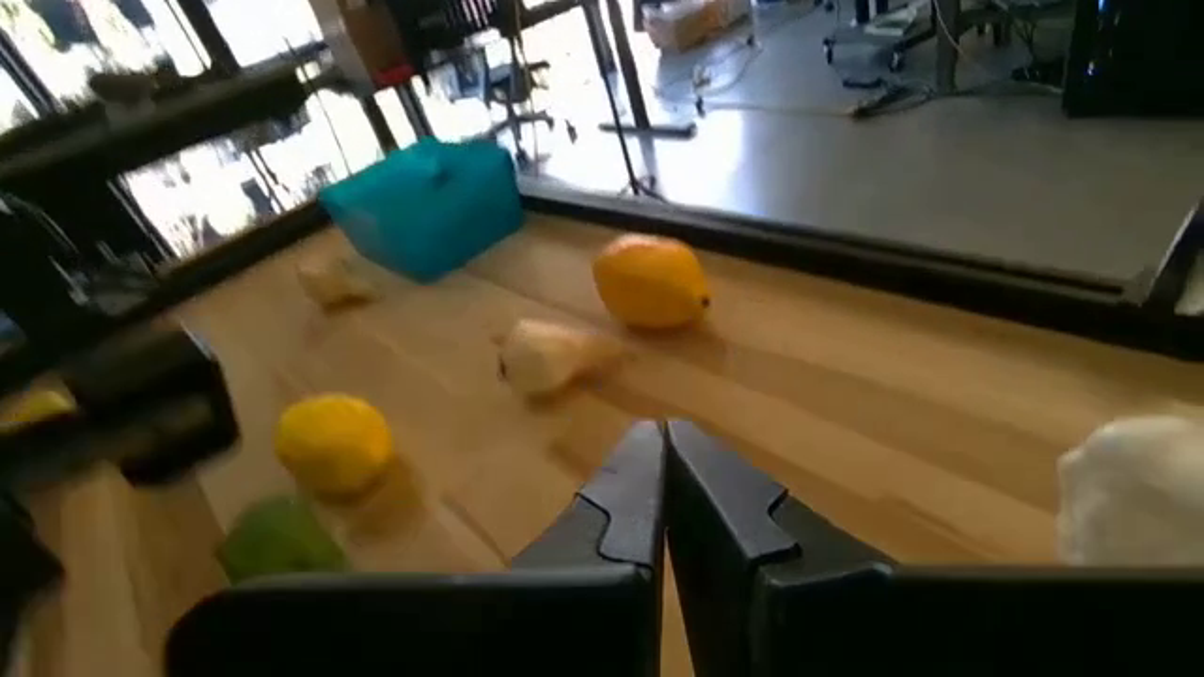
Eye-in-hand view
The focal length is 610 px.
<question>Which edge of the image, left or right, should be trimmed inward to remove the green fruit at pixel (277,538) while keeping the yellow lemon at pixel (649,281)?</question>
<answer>left</answer>
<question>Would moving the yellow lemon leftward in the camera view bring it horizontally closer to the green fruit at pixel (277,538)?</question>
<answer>yes</answer>
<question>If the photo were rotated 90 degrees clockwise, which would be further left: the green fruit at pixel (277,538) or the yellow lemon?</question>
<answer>the green fruit</answer>
